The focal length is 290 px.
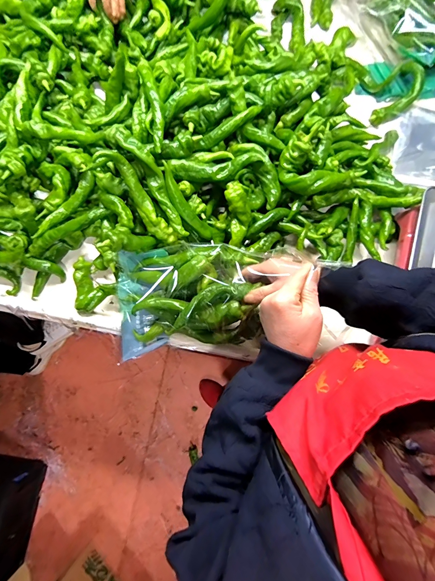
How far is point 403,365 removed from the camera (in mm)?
283

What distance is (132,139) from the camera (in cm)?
49.6

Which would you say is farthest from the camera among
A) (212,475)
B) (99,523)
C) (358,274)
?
(99,523)

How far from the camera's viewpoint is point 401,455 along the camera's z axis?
8.93 inches

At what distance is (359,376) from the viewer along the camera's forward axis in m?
0.292

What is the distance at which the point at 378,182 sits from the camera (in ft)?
1.973

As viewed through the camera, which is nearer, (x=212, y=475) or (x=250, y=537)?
(x=250, y=537)

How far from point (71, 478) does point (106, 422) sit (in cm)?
26.5

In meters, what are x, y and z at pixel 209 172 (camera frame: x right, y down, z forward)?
(-0.015, -0.221, 0.542)

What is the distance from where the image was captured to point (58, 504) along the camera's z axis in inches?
49.16

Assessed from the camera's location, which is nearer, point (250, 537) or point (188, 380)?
point (250, 537)

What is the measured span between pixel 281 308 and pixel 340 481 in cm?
16.8

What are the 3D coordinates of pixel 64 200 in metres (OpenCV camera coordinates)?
(-0.306, -0.179, 0.577)

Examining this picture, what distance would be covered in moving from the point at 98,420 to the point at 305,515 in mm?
1319

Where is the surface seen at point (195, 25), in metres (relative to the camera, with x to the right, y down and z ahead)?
(-0.049, -0.591, 0.646)

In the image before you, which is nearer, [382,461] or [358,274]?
[382,461]

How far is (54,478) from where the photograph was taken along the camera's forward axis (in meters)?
1.275

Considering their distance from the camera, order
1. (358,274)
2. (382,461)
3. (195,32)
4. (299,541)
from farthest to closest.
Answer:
(195,32), (358,274), (382,461), (299,541)

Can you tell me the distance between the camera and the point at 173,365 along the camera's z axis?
131.0 centimetres

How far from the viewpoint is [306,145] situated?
1.666 feet

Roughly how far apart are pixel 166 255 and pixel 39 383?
1.176 meters

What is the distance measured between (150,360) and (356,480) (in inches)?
48.51

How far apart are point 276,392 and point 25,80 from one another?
763 millimetres
